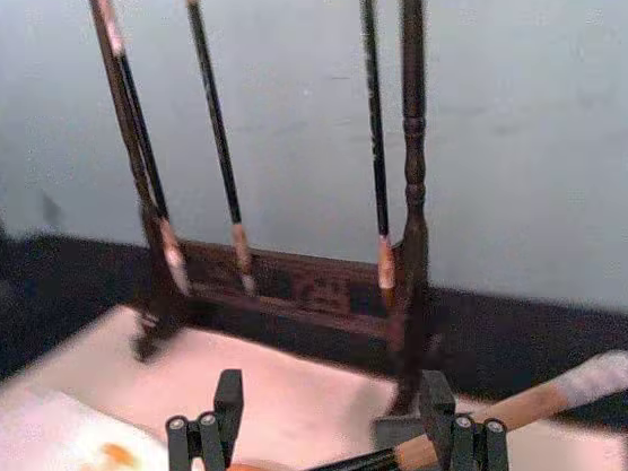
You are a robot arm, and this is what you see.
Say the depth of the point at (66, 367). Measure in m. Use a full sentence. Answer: The distance from the camera to the point at (66, 367) is 0.433 meters.
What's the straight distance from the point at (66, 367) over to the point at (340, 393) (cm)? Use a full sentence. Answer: A string stretched from the point at (66, 367) to the point at (340, 393) would measure 27.9 centimeters.
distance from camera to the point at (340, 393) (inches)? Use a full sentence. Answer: The point at (340, 393) lies at roughly 13.8 inches from the camera.
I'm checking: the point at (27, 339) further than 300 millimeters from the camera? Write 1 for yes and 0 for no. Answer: 1
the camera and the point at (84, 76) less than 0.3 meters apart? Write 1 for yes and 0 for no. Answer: 0
